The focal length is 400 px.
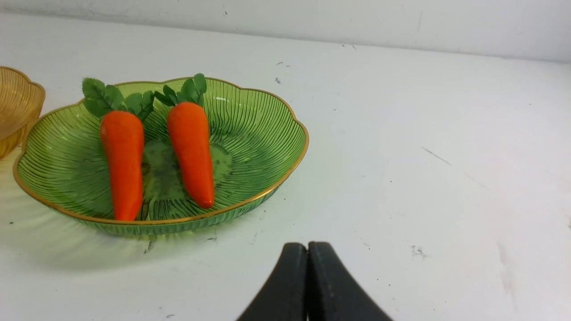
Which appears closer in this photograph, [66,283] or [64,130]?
[66,283]

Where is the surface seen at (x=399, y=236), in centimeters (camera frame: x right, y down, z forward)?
(8.7, 5.6, 33.3)

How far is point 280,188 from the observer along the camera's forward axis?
1.235 ft

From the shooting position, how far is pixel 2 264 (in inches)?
11.39

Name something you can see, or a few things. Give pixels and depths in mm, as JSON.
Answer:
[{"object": "carrots", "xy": [122, 161], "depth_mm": 343}, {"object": "green plate", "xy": [263, 134], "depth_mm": 427}]

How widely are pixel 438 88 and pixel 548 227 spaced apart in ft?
0.95

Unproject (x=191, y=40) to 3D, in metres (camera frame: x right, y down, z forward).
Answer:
(-0.177, -0.220, 0.698)

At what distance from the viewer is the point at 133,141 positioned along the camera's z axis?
14.36 inches

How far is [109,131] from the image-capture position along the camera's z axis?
0.37m

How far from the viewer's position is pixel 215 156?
1.347 ft

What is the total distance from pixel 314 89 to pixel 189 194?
0.28 meters

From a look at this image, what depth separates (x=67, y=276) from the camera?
0.932ft

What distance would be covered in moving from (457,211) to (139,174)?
0.28 m

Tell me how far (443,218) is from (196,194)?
214mm

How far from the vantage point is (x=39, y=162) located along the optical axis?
0.34 m

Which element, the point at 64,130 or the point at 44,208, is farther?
the point at 64,130

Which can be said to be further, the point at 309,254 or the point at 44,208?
the point at 44,208

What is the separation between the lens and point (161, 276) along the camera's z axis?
288 millimetres
